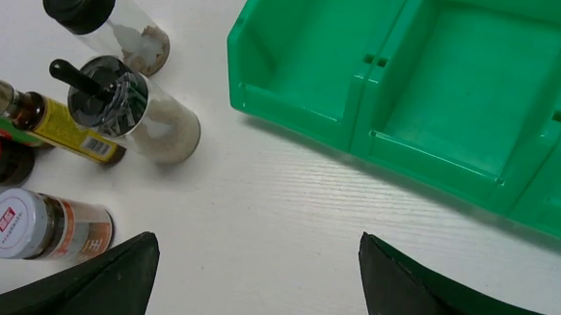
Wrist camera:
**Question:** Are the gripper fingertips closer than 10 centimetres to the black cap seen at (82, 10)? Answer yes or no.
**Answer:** No.

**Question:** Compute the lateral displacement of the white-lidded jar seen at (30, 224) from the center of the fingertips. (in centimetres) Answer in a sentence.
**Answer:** To be in line with the white-lidded jar seen at (30, 224), the fingertips should slide 19.8 centimetres left.

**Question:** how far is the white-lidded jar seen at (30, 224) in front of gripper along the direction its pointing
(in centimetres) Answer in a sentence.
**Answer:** Depth-wise, along the approach, the white-lidded jar seen at (30, 224) lies in front of the fingers by 9.9 centimetres.

